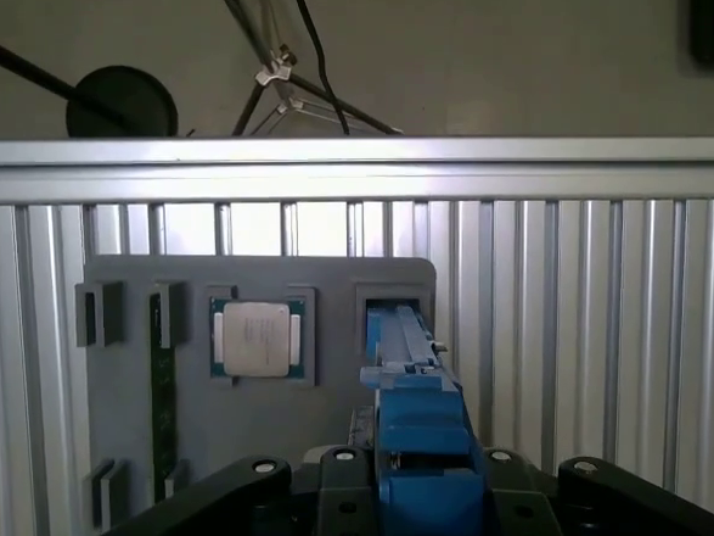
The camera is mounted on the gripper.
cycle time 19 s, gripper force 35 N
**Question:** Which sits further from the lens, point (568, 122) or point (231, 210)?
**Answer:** Point (568, 122).

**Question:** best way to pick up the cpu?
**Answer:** By its edges, without touching the contacts.

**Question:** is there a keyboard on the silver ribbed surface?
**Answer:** No, no keyboard there.

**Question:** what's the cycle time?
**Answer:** The cycle time is 19 s.

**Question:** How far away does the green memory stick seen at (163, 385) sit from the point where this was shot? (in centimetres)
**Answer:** It's about 27.5 cm away.

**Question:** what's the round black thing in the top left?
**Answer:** It looks like a flat round black base with a dark pole running across it.

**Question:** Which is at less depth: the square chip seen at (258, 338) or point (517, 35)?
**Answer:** The square chip seen at (258, 338), I think.

